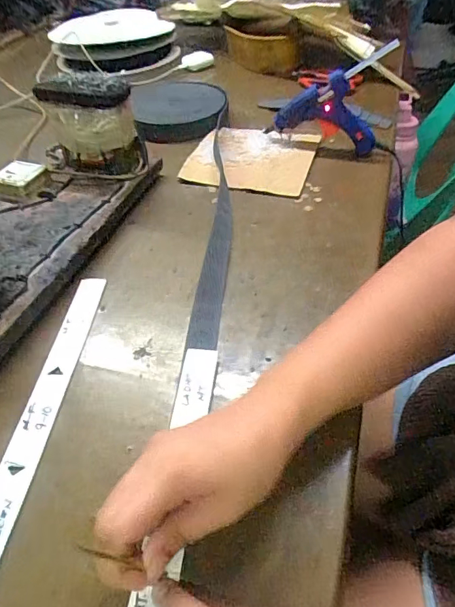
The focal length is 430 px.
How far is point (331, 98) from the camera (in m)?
0.516
